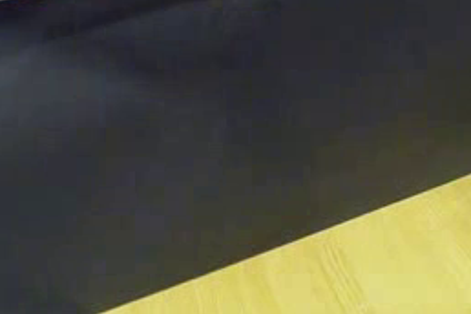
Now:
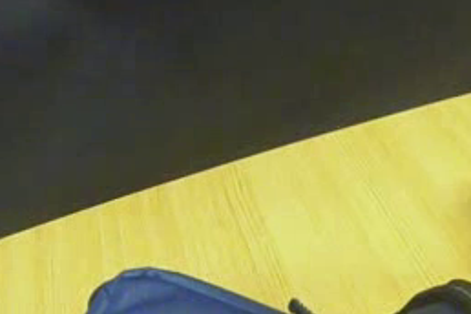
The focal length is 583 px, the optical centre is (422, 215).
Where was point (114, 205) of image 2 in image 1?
[211, 278]
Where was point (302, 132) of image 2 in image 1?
[392, 193]
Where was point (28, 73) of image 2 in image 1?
[115, 153]
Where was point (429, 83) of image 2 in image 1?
out of view
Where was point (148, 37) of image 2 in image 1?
[233, 112]
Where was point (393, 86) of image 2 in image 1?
out of view
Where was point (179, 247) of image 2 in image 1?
out of view
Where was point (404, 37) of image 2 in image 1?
out of view
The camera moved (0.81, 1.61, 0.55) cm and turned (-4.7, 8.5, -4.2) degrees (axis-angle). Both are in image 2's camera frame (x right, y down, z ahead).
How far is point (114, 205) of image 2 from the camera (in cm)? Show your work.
Same point in image 1: (211, 278)
Lens distortion: too large to triangulate
Depth: about 53.9 cm
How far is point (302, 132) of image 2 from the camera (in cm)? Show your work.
Same point in image 1: (392, 193)
Lens distortion: too large to triangulate
Depth: about 59.7 cm
